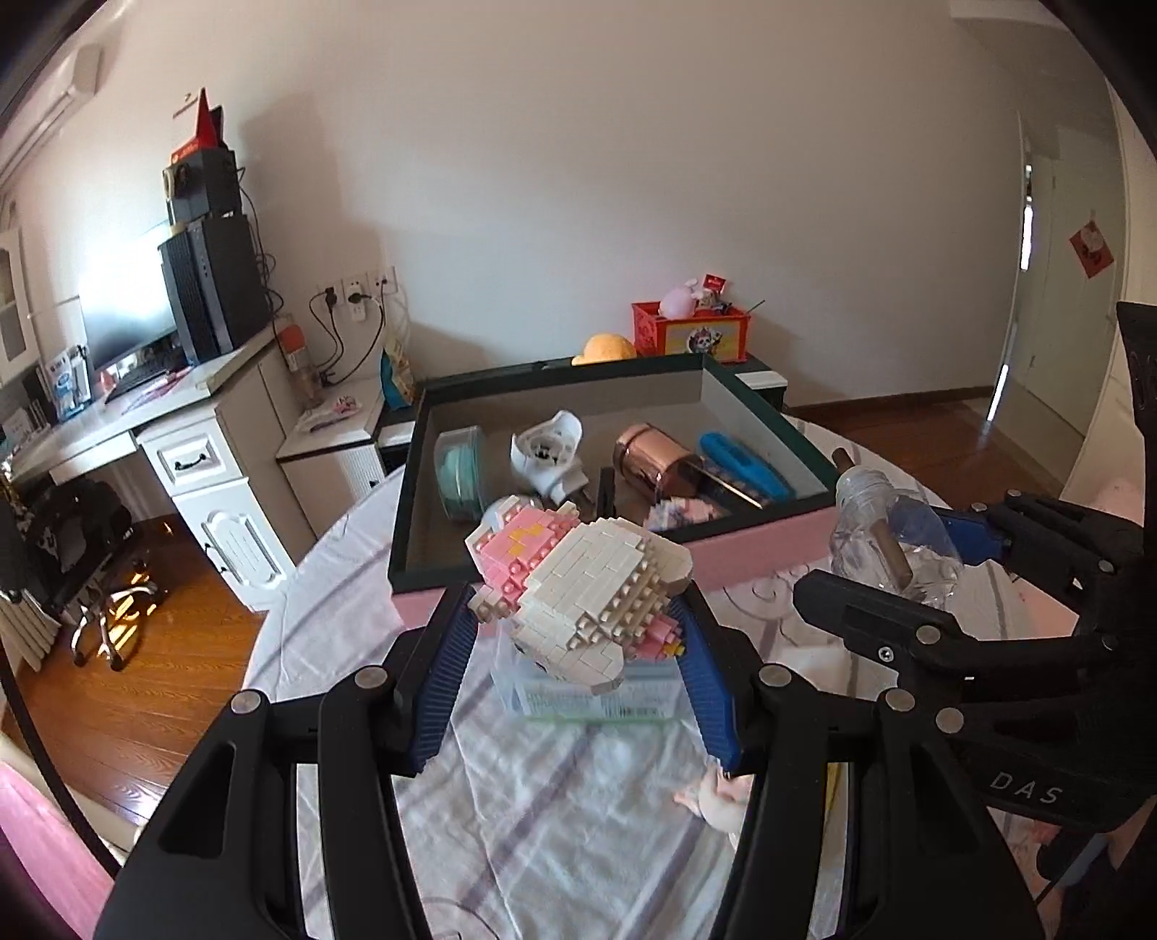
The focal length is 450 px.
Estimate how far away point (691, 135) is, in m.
1.09
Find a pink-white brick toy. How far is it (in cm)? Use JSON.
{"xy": [584, 592], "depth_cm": 9.5}
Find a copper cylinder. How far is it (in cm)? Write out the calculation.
Position in the image: (652, 461)
Opposite edges: (618, 438), (695, 492)
Size in the image = √((695 − 618)² + (492 − 438)²) = 94 px
Real size ≈ 6.9 cm
Depth = focal length × real size ÷ size in the image = 450 × 6.9 ÷ 94 = 33.0 cm
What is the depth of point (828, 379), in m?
1.73
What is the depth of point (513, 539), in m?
0.11
